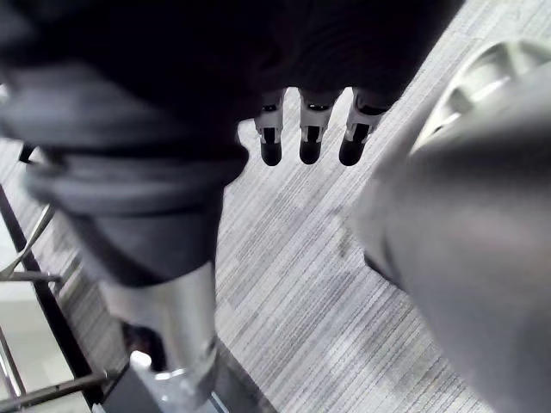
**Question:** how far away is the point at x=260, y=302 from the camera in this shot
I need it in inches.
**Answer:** About 24.5 in

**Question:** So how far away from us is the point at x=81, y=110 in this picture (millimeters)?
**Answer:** About 43 mm

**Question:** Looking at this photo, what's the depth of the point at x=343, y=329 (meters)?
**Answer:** About 0.551 m

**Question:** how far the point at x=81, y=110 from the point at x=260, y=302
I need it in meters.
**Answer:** About 0.620 m

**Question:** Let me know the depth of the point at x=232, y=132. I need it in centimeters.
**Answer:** About 5.6 cm

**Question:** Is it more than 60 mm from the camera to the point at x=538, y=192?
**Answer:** Yes

